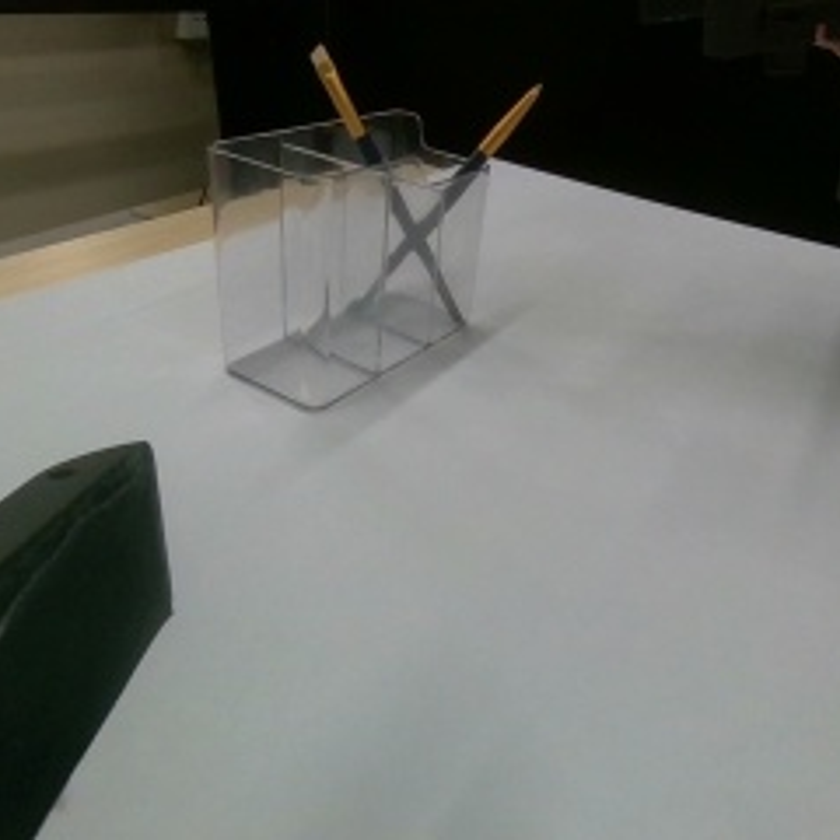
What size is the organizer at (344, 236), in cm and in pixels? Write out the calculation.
True size ≈ 12.6 cm
Opposite edges: (346, 126), (363, 384)
Apparent size = √((363 - 346)² + (384 - 126)²) = 259 px
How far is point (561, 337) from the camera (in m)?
0.409
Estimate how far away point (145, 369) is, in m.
0.338
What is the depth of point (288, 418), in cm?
31.8
